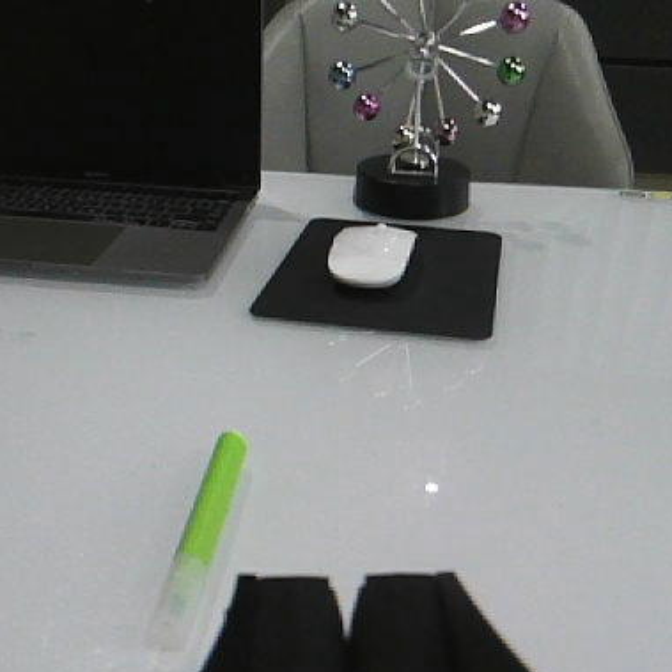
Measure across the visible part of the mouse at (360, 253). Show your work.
Real size ≈ 5.7 cm
Edge pixels: (332, 246), (406, 264)
Apparent size = sqrt((406 - 332)^2 + (264 - 246)^2) = 76 px
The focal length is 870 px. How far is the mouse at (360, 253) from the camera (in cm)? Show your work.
Distance = focal length * real size / apparent size = 870 * 5.7 / 76 = 65.2 cm
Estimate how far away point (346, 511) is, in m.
0.407
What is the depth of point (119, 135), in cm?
79.7
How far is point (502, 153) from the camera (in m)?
0.999
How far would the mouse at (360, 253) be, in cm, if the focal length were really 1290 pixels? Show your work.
Distance = focal length * real size / apparent size = 1290 * 5.7 / 76 = 96.8 cm
